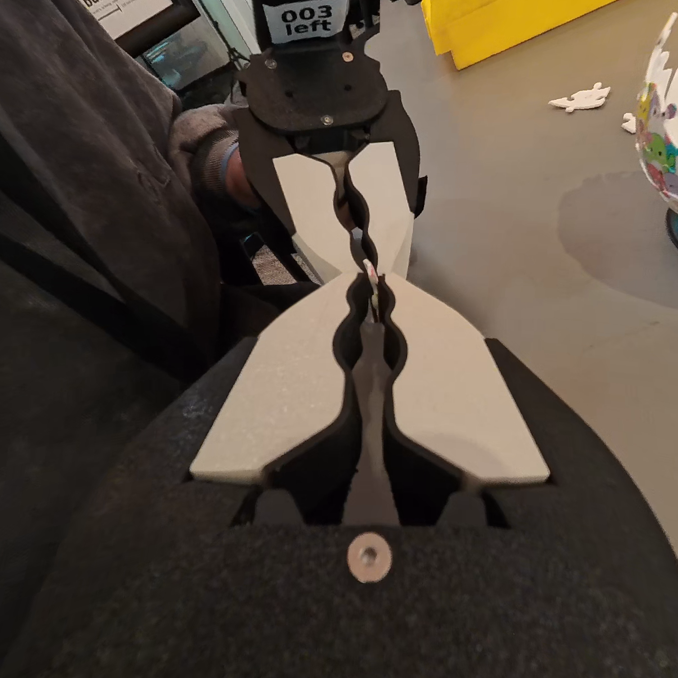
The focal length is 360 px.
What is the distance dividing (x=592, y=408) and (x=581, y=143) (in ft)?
0.671

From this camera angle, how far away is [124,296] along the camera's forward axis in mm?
200

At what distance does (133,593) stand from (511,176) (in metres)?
0.302

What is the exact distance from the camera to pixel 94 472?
19.0 centimetres

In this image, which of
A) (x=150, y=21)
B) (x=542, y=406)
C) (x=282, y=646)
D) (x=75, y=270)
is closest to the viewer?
(x=282, y=646)

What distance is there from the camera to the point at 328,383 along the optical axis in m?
0.083

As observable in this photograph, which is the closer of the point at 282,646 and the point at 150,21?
the point at 282,646

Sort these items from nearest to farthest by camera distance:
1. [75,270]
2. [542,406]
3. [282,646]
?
1. [282,646]
2. [542,406]
3. [75,270]

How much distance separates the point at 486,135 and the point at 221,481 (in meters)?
0.344

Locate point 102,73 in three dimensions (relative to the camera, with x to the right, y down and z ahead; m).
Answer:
(-0.143, -0.165, 0.225)

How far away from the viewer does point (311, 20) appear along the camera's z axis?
6.41 inches

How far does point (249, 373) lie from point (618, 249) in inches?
8.40

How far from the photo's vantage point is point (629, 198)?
0.198 m

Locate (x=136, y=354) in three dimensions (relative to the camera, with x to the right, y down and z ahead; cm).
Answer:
(-10.6, 0.6, 20.9)

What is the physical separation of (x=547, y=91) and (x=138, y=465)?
0.396 metres

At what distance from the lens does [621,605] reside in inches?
1.77

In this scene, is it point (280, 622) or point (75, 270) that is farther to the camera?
point (75, 270)

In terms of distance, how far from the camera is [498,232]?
23.3cm

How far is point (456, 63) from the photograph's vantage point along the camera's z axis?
1.227ft

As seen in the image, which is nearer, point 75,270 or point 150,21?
point 75,270

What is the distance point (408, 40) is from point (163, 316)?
1.880 feet

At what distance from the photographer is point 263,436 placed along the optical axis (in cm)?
7.3

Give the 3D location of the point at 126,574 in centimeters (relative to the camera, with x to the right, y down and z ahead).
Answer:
(-2.9, 3.2, 5.7)
